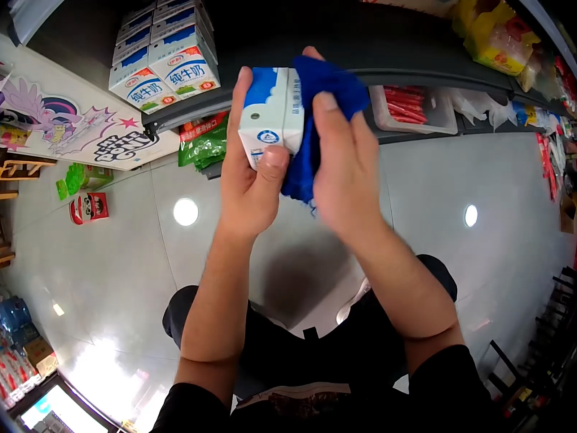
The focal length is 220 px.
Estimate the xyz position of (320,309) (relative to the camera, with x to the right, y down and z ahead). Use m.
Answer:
(0.114, 0.322, 0.718)

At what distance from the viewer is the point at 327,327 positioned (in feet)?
2.358

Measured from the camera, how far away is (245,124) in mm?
129

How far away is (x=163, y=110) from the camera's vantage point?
283mm

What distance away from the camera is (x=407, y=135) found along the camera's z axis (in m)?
0.527

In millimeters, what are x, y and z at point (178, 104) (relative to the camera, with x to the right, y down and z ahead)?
(-172, -176, 284)

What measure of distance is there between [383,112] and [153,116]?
1.593ft

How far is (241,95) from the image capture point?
0.136 meters

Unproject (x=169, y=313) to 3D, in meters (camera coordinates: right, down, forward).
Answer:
(-0.212, 0.178, 0.330)

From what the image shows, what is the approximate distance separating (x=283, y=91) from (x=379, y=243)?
13.7 cm

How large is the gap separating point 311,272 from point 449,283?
1.501ft

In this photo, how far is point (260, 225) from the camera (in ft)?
0.645

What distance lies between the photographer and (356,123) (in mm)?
137

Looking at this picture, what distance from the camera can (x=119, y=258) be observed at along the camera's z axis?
68.4 cm

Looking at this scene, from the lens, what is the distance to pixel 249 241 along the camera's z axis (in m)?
0.236

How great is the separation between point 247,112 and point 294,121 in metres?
0.031
